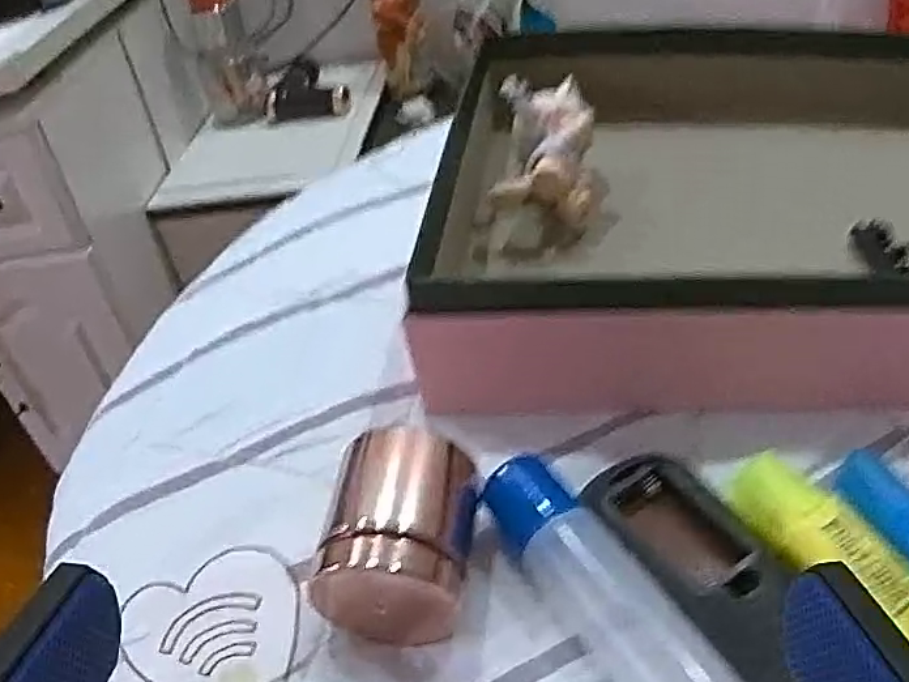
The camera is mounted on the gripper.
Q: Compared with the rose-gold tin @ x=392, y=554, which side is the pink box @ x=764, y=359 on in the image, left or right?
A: Right.
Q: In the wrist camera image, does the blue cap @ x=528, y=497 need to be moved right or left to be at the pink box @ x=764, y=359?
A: Right.
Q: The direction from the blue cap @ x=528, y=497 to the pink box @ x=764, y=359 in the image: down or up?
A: Up.
